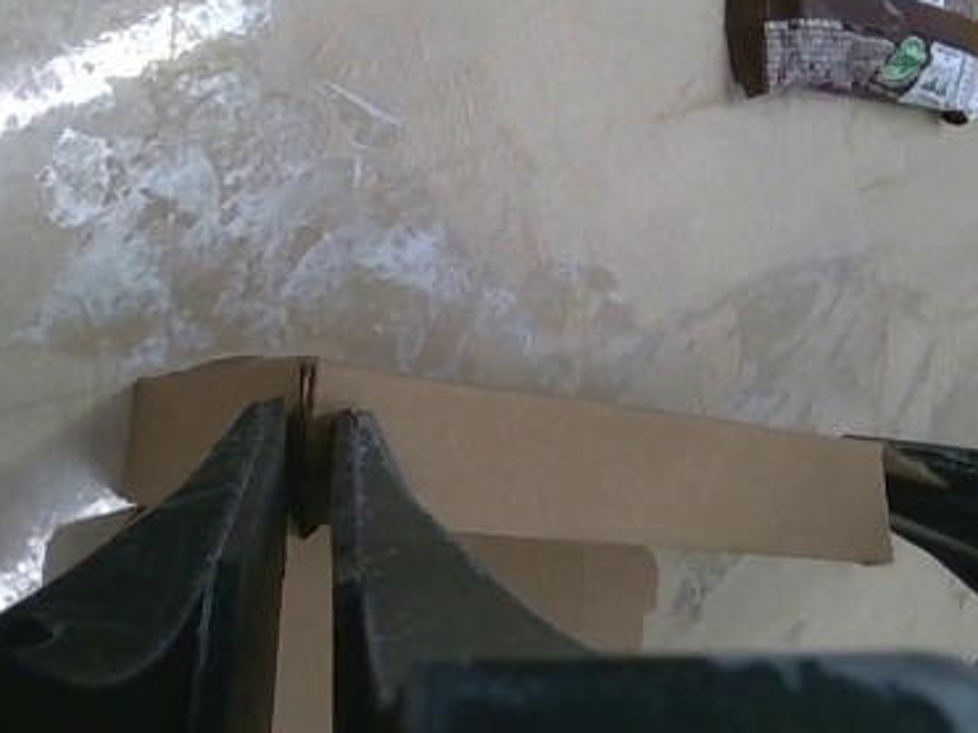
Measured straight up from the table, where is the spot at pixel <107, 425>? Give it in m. Roughly 0.000 m
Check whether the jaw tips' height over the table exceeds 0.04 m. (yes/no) Yes
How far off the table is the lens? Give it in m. Roughly 0.212 m
